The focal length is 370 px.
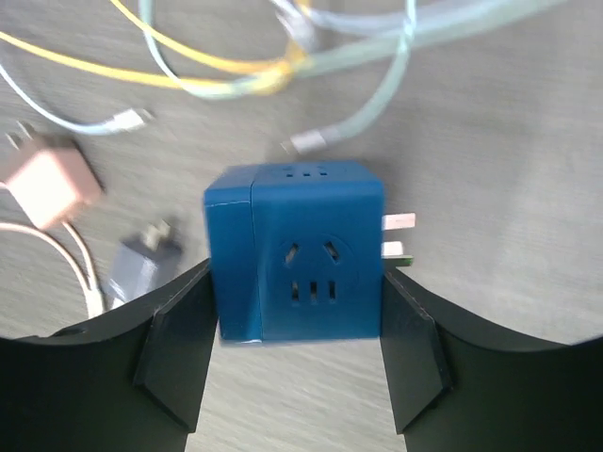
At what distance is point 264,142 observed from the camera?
204 mm

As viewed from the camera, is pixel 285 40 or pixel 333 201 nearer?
pixel 333 201

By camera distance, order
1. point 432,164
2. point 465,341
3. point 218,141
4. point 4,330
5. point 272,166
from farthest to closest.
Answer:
point 4,330 → point 218,141 → point 432,164 → point 272,166 → point 465,341

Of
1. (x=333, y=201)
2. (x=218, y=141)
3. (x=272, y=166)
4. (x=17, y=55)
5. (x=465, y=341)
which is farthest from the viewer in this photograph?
(x=17, y=55)

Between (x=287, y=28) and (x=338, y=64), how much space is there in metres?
0.033

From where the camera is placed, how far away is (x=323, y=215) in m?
0.122

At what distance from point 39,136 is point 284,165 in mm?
171

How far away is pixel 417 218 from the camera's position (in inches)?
7.53

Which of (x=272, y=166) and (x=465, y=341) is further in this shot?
(x=272, y=166)

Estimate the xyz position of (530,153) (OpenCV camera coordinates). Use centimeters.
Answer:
(10.9, -3.4, 17.4)

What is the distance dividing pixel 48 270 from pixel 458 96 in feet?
0.917

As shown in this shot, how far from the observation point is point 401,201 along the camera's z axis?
0.192 m

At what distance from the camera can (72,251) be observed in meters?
0.246

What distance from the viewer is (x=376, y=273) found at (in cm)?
12.7

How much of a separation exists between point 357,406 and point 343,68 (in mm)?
190

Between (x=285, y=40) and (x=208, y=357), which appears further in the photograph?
(x=285, y=40)

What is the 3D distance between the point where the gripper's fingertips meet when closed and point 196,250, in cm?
9.7

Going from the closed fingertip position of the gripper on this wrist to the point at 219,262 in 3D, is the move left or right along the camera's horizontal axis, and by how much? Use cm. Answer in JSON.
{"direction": "left", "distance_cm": 2.6}

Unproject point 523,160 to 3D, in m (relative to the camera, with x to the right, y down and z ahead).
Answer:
(0.106, -0.031, 0.176)

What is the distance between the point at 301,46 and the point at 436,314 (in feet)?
0.511

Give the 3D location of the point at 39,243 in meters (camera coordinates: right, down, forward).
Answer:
(-0.182, 0.012, 0.252)

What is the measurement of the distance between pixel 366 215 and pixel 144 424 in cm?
8.5

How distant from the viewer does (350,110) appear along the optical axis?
0.190 meters

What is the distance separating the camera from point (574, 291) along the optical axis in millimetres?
179

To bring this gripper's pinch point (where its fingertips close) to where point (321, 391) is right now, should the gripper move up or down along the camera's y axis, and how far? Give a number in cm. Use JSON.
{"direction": "down", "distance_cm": 8.1}

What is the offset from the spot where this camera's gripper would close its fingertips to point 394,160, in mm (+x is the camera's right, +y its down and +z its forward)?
(50, -51, 40)

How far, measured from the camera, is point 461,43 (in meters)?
0.174
